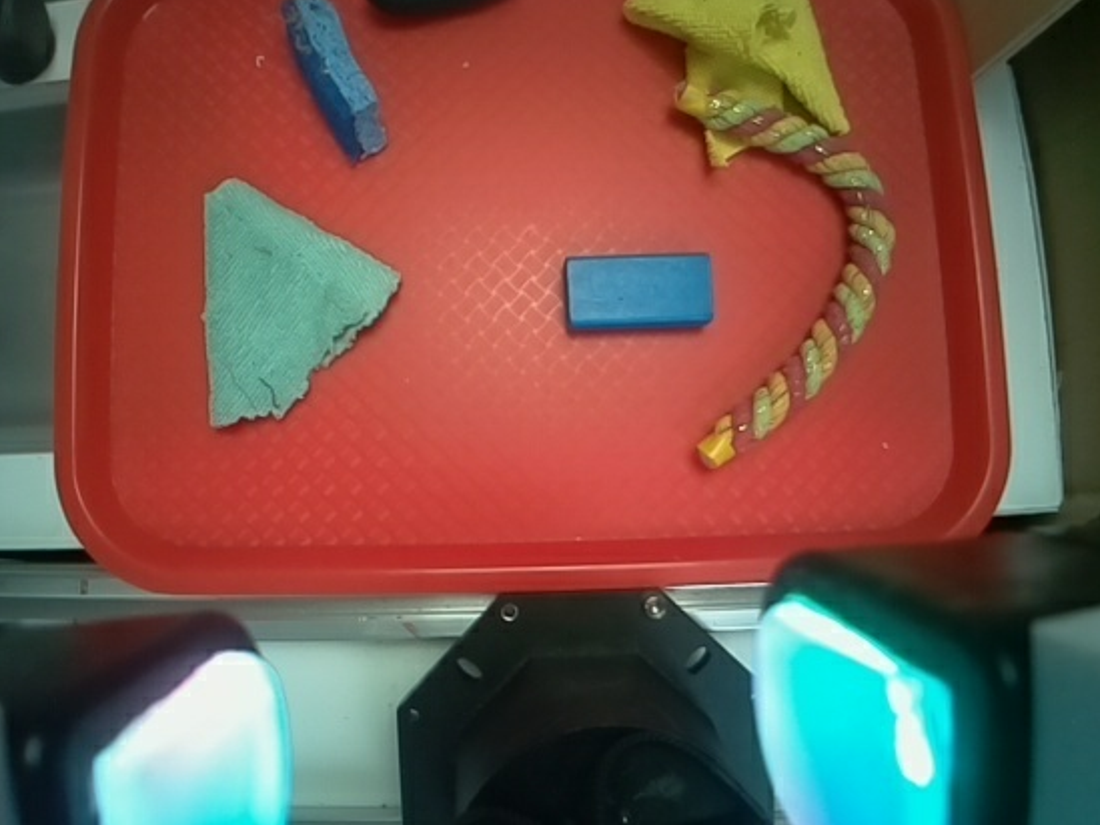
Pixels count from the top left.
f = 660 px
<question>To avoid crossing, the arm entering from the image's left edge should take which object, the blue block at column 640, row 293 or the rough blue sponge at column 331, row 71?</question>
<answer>The rough blue sponge.</answer>
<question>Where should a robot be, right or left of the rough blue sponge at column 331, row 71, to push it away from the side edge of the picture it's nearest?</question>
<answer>Left.</answer>
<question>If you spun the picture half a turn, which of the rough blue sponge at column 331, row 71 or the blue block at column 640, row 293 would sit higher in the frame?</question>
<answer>The blue block.</answer>
